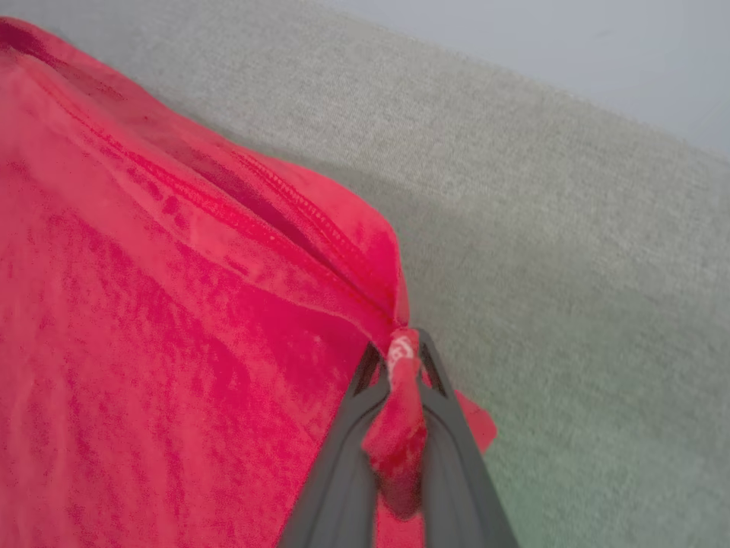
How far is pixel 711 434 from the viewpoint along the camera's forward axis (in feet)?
0.349

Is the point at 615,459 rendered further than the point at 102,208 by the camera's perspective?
No

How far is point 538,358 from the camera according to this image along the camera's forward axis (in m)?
0.126

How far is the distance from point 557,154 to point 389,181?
0.231ft

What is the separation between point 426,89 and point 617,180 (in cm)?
9.3

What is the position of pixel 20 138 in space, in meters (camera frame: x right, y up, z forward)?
(-0.186, 0.073, 0.216)

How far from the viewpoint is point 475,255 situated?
145mm

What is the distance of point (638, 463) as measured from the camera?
109 mm

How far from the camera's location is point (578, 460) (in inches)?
4.47

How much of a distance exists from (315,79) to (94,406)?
0.600 ft

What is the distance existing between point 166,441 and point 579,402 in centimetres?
16.3

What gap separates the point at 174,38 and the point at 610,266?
0.261 meters

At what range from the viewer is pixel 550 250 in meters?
0.139

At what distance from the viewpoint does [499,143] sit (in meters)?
0.160

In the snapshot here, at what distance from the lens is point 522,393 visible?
0.124 meters

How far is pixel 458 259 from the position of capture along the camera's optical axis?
146mm

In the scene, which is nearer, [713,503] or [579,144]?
[713,503]

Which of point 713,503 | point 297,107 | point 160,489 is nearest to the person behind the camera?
point 713,503

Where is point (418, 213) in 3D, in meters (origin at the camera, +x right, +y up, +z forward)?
(0.022, 0.025, 0.156)

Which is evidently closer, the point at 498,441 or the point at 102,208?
the point at 498,441

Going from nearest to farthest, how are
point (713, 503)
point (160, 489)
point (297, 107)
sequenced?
point (713, 503) → point (160, 489) → point (297, 107)

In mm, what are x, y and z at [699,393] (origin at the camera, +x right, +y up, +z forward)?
(112, -40, 111)

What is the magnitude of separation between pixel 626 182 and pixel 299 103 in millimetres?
151
